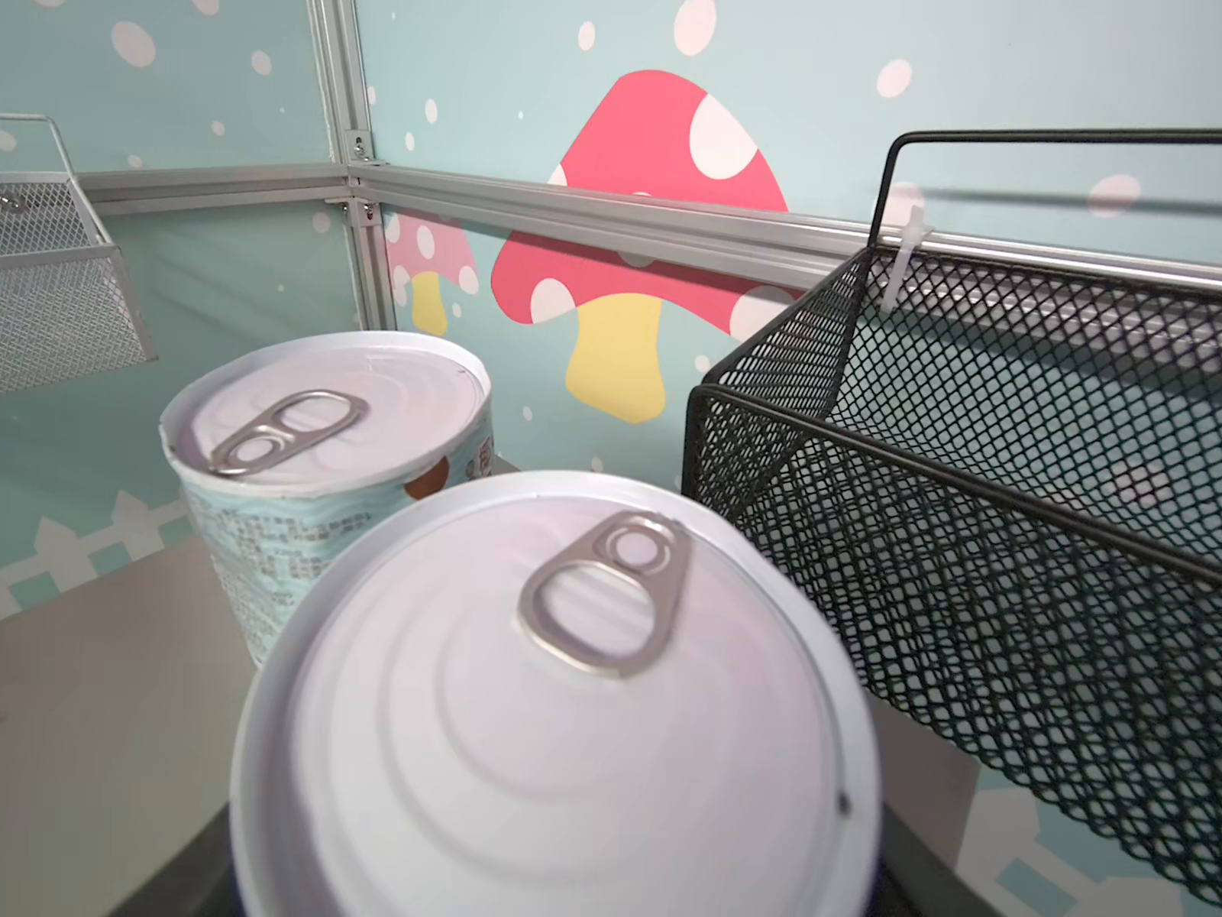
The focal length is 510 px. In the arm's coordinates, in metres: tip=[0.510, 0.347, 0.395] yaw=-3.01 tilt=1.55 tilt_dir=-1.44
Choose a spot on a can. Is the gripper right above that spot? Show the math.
Can: at (555, 714)
Going straight down, the gripper lands at: (550, 731)
Offset right in the picture ~ -0.001 m
Offset up in the picture ~ -0.019 m (measured in the arm's xy plane; from this camera angle, the point appears above the landing spot)
Picture right, in the arm's axes = (cos(yaw), sin(yaw)) = (cos(-3.01), sin(-3.01)) = (-0.991, -0.131)
Picture up, in the arm's axes = (-sin(yaw), cos(yaw)) = (0.131, -0.991)
Move = offset right * picture right + offset up * picture up = -0.001 * (-0.991, -0.131) + (-0.019) * (0.131, -0.991) = (-0.001, 0.019) m
New position = tip + move = (0.510, 0.347) + (-0.001, 0.019) = (0.509, 0.366) m
Length of the move = sqrt((-0.001)**2 + 0.019**2) = 0.019 m
Lined up (within 0.02 m)? 0.019 < 0.02, so yes
